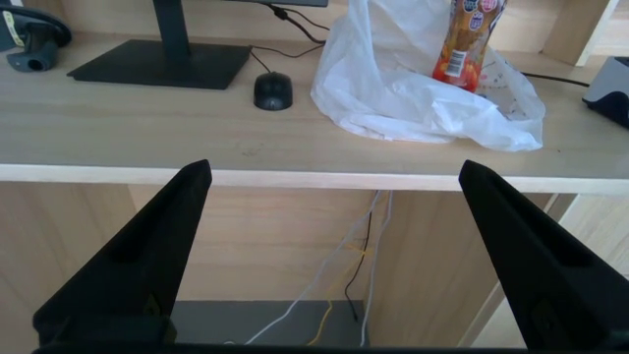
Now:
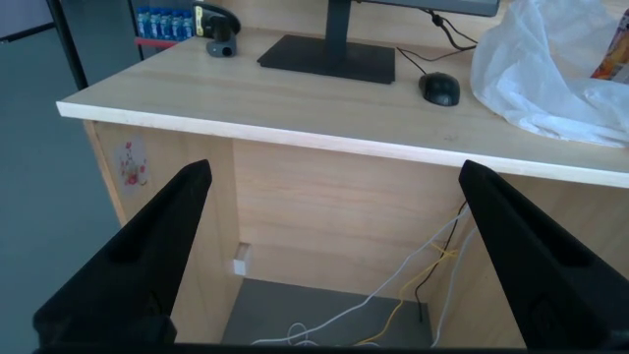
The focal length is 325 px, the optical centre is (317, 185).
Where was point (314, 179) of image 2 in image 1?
[215, 190]
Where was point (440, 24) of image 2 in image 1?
[285, 17]
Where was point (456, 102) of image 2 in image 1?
[288, 105]
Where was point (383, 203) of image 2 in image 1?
[294, 207]
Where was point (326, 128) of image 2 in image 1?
[96, 155]
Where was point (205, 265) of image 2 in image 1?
hidden
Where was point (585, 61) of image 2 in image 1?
[431, 49]
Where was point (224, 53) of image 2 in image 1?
[32, 67]
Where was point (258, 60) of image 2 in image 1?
[70, 73]
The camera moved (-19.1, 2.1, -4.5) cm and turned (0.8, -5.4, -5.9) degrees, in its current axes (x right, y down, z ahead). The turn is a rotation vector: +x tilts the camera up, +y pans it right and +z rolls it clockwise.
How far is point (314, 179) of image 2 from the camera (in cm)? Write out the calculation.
Match in image 1: (215, 190)
Lens distortion: small
Corrected for the turn = (215, 190) rotated by (-0.8, 5.4, 5.9) degrees = (248, 186)
Shift in x = 248 - 314 = -66 px
Pixels from centre = 248 - 317 = -69 px
Depth = (focal length * move right - pixels from centre * move ahead) / shift = (325 * (-19.1) - (-69) * (-4.5)) / (-66) = (-6207.5 - 310.5) / (-66) = -6518 / (-66) = 98.8 cm
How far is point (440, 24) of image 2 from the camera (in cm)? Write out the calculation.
Match in image 1: (285, 17)
Lens distortion: small
Corrected for the turn = (285, 17) rotated by (-0.8, 5.4, 5.9) degrees = (333, 22)
Shift in x = 333 - 440 = -107 px
Pixels from centre = 333 - 317 = 16 px
Depth = (focal length * move right - pixels from centre * move ahead) / shift = (325 * (-19.1) - 16 * (-4.5)) / (-107) = (-6207.5 - (-72)) / (-107) = -6135.5 / (-107) = 57.3 cm
